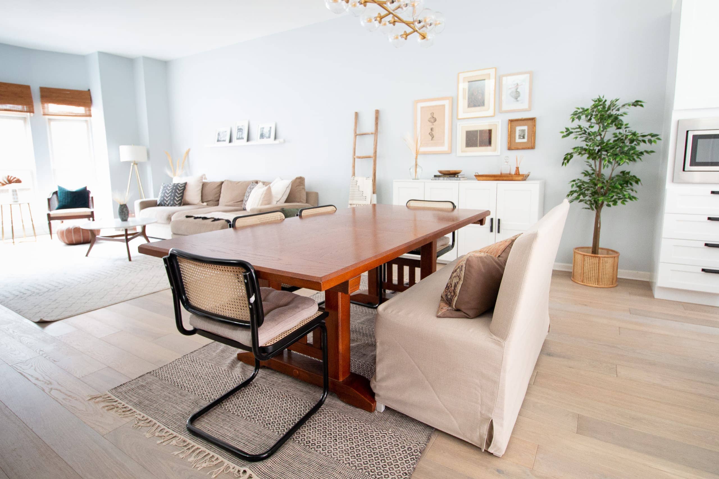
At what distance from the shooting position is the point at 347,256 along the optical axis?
1402 millimetres

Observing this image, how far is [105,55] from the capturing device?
615 cm

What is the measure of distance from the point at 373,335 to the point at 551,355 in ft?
3.26

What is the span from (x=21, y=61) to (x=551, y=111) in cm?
725

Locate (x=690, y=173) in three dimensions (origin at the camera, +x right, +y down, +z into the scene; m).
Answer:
(2.27, -0.45, 2.67)

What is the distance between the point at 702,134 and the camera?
8.53ft

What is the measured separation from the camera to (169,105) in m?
6.68

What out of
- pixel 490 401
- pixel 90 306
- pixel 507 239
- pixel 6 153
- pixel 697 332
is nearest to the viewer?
pixel 490 401

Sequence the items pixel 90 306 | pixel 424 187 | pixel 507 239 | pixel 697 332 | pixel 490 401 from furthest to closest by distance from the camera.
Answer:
pixel 424 187 → pixel 90 306 → pixel 697 332 → pixel 507 239 → pixel 490 401

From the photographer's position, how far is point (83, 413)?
1652mm

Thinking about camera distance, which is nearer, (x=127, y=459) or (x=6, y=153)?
(x=127, y=459)

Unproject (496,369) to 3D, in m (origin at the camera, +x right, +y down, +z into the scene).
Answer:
(0.46, 0.44, 1.30)

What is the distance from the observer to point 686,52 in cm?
260

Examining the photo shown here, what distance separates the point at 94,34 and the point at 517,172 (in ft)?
18.7

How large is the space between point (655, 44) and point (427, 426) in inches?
136

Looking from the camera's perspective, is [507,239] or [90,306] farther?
[90,306]

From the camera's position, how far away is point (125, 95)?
6453 millimetres

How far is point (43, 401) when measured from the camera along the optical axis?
174 centimetres

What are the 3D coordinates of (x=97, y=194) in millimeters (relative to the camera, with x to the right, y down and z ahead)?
(-4542, -783, 6742)

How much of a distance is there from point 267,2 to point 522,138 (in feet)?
9.87

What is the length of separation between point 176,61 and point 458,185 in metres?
5.42

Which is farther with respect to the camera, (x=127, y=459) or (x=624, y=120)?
(x=624, y=120)

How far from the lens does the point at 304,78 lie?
5.04 meters
